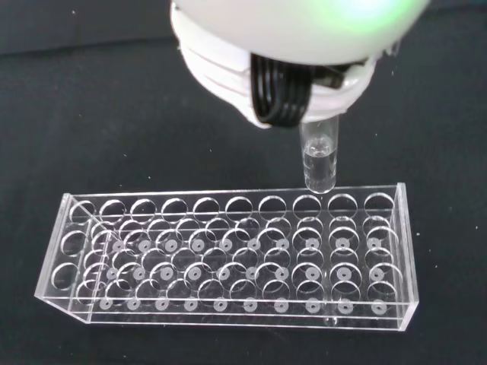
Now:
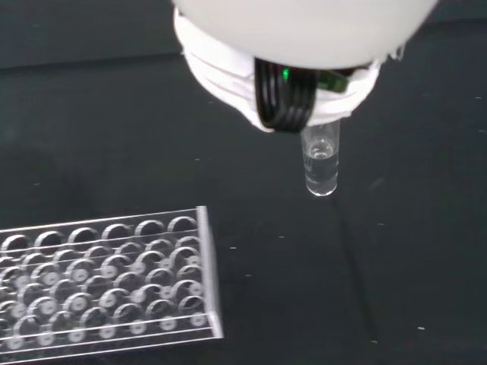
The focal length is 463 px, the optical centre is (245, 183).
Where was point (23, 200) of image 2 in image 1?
[196, 166]
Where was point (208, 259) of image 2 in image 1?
[408, 243]
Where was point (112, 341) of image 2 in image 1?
[286, 316]
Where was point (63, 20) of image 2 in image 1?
out of view
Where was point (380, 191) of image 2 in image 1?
out of view
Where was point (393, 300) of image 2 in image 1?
out of view
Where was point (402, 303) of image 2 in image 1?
out of view
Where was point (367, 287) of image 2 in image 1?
out of view
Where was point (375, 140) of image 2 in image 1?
out of view
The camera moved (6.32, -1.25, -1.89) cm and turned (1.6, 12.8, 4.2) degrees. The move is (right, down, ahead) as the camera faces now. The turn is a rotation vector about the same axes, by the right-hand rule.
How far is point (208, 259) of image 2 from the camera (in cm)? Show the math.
Match in image 1: (408, 243)
Lens distortion: small
Without the rotation = (408, 243) rotated by (-1.6, -12.8, -4.2) degrees = (303, 245)
Shift in x = 303 - 208 = 95 px
Pixels from centre = 303 - 245 = 58 px
Depth = (focal length * move right - pixels from centre * move ahead) / shift = (463 * 6.32 - 58 * (-1.89)) / 95 = (2926.16 - (-109.62)) / 95 = 3035.78 / 95 = 32.0 cm
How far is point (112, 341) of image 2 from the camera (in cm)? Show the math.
Match in image 1: (286, 316)
Lens distortion: small
Without the rotation = (286, 316) rotated by (-1.6, -12.8, -4.2) degrees = (192, 331)
Shift in x = 192 - 112 = 80 px
Pixels from centre = 192 - 245 = -53 px
Depth = (focal length * move right - pixels from centre * move ahead) / shift = (463 * 6.32 - (-53) * (-1.89)) / 80 = (2926.16 - 100.17) / 80 = 2825.99 / 80 = 35.3 cm
